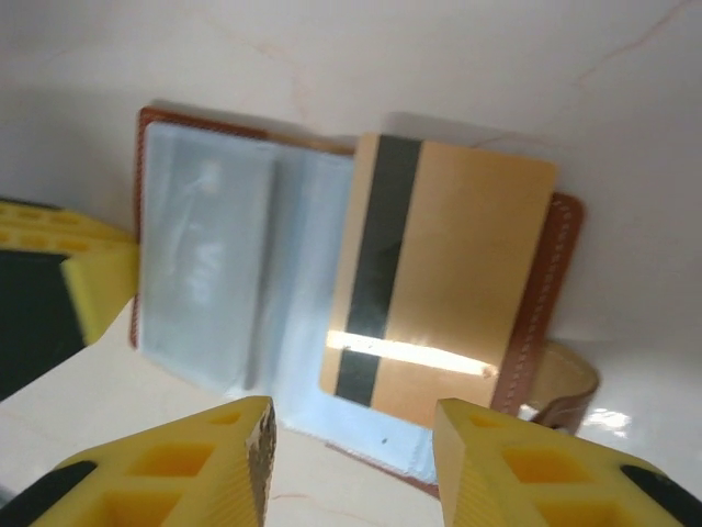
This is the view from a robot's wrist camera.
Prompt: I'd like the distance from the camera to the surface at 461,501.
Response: 7.4 centimetres

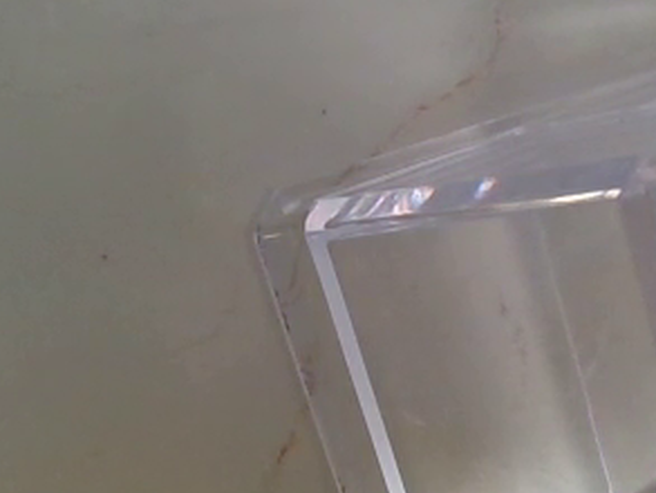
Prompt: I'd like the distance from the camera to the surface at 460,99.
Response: 10.5 centimetres

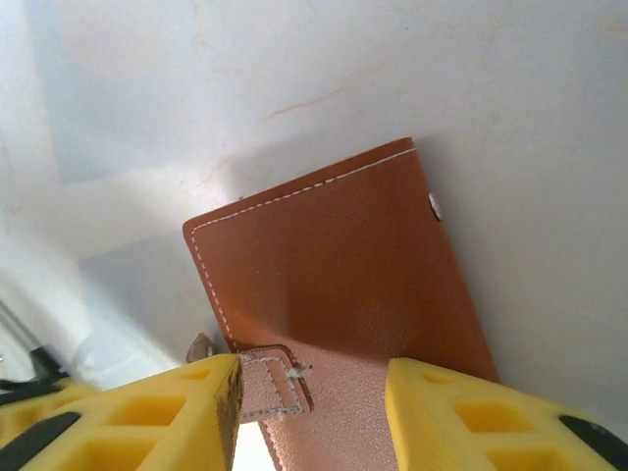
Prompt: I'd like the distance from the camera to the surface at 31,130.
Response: 23.0 centimetres

